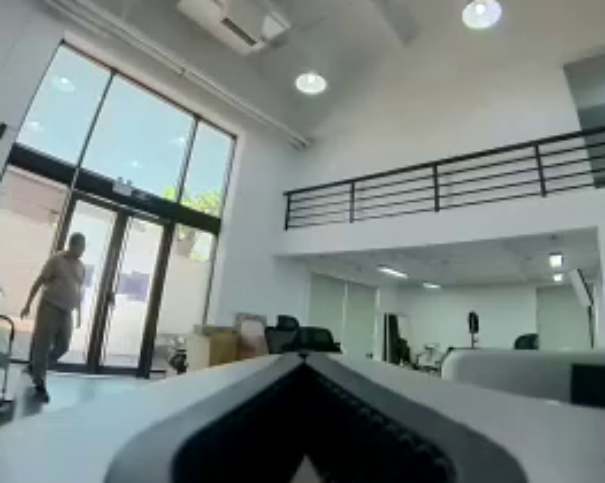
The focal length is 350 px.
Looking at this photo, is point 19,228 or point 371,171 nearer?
point 19,228

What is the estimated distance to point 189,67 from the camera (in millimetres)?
5726

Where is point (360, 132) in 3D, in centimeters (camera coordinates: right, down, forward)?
(129.2, -242.1, 739.3)

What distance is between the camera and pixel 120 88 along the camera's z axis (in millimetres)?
5517

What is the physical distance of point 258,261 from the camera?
7.62m

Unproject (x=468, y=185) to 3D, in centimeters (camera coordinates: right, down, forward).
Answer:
(289.5, -92.3, 564.9)

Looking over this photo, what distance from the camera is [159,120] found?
6.19m

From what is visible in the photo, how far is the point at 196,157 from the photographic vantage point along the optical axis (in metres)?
6.85

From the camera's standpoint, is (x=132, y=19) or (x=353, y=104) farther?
(x=353, y=104)

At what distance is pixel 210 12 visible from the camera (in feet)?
16.12

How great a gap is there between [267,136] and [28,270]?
5689mm

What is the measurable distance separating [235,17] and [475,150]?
4673 millimetres

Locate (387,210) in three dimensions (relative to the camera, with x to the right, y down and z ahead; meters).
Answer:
(1.642, -0.577, 6.565)

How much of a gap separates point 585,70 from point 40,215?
9.78m

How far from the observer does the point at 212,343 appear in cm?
548.4

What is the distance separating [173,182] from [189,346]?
3.03 meters

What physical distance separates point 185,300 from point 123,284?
1281 mm

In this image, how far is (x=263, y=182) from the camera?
7.84 m

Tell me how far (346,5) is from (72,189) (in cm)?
581.6

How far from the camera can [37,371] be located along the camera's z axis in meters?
3.82

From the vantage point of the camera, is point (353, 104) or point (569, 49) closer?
point (569, 49)
